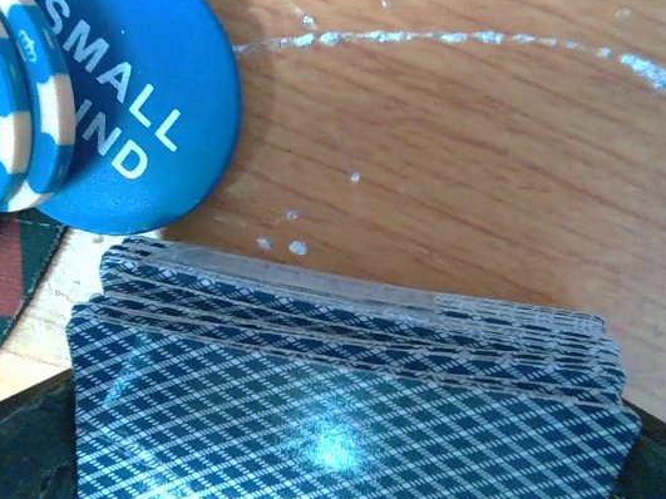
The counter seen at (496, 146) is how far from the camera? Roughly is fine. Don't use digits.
Eighty-three millimetres.
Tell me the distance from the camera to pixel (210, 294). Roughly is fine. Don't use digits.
Seventy-nine millimetres.
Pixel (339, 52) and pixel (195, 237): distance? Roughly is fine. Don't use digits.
Forty-three millimetres.
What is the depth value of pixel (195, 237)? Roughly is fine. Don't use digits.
Ninety-four millimetres.
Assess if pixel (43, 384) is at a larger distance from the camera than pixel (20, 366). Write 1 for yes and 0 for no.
0
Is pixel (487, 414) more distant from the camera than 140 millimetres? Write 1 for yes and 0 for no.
0
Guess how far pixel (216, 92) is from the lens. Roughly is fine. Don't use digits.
Seventy-eight millimetres.
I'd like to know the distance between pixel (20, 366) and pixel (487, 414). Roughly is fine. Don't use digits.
Ninety-nine millimetres.
